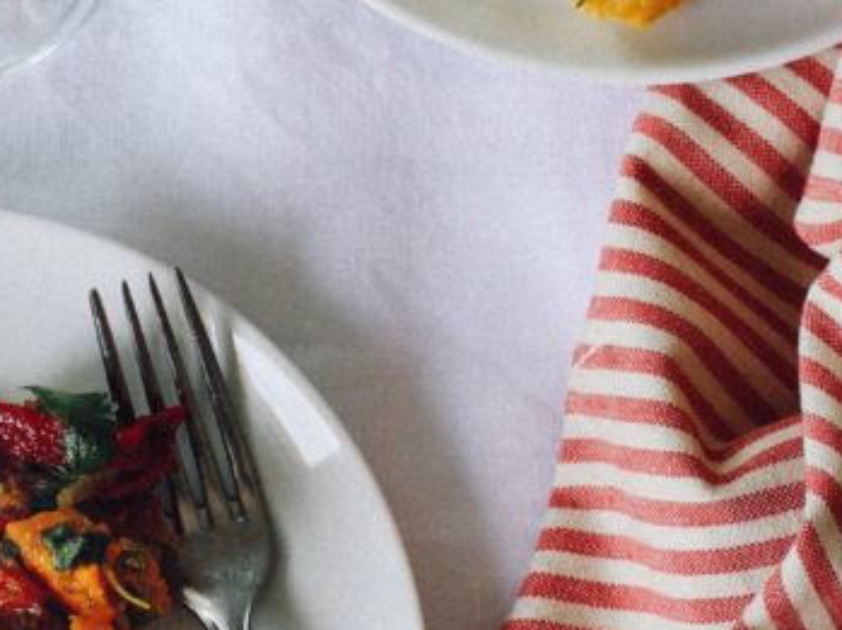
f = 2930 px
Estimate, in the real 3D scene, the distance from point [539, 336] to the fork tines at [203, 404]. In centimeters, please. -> 7.6 cm.
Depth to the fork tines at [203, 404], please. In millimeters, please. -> 618 mm.
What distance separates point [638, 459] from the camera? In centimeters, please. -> 61.2 cm.
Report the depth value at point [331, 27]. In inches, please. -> 25.5 in.
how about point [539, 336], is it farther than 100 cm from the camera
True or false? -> False.
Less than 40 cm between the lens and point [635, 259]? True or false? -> False.
